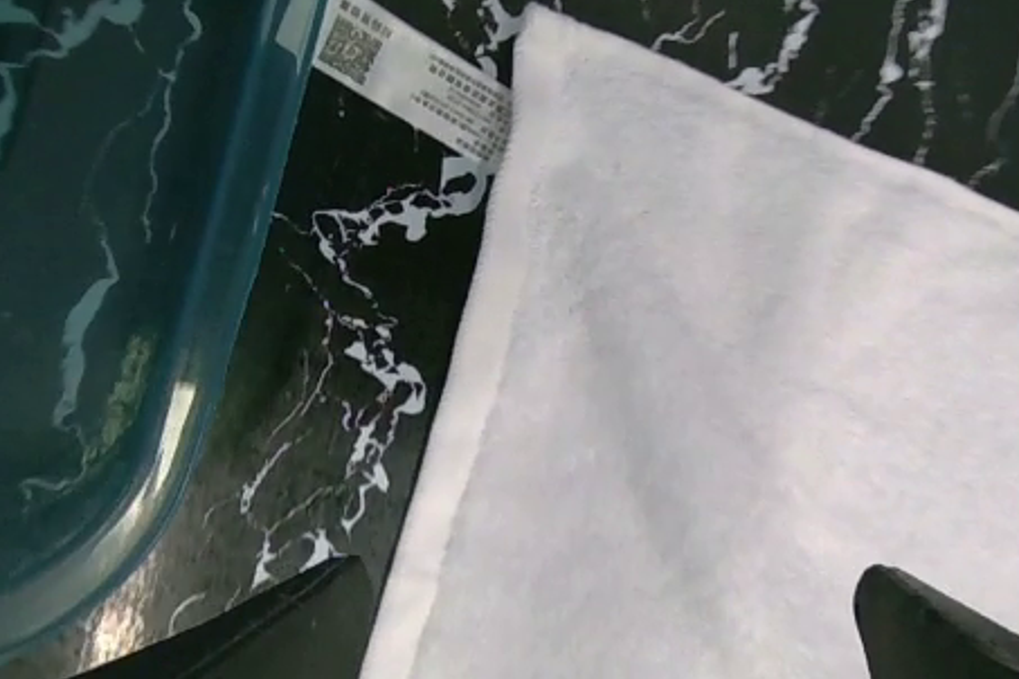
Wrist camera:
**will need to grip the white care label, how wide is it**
About 26 mm.

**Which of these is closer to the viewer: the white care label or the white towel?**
The white care label.

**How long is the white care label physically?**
About 63 mm.

